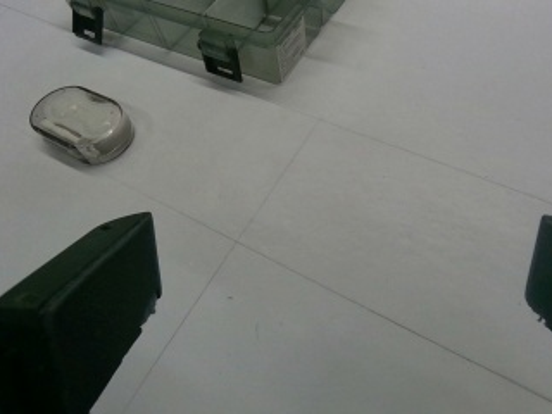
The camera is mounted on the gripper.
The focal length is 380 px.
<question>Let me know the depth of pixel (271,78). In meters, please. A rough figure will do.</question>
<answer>0.25 m.</answer>
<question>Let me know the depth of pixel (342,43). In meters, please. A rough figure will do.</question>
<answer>0.26 m.</answer>
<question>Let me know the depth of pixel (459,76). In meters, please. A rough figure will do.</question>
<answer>0.23 m.</answer>
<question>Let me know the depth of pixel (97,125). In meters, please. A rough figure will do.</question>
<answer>0.23 m.</answer>
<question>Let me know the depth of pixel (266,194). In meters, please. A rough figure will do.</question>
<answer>0.21 m.</answer>
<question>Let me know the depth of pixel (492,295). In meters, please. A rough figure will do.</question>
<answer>0.17 m.</answer>
